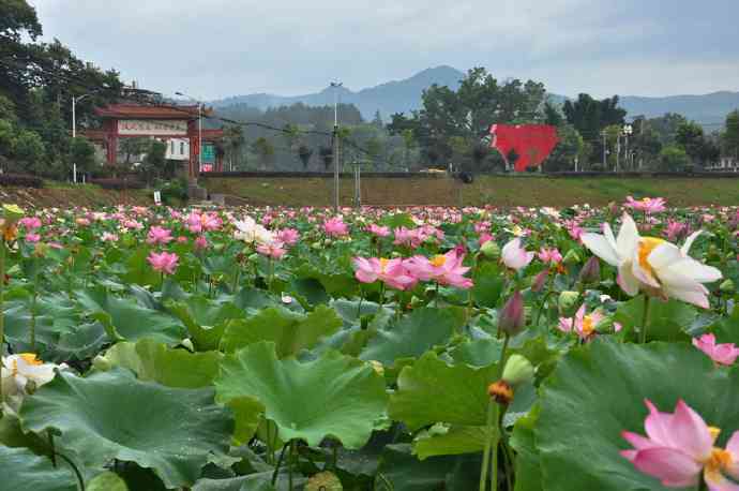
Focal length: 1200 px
Prompt: In actual size, not how it looks in the picture, is the cluster of pink lotus blossoms @ <415, 270> or the large round lotus leaf @ <132, 423> bigger?
Response: the large round lotus leaf

Prompt: Estimate the distance between the camera and the large round lotus leaf @ <132, 423>. Roughly is fine.
Response: 10 feet

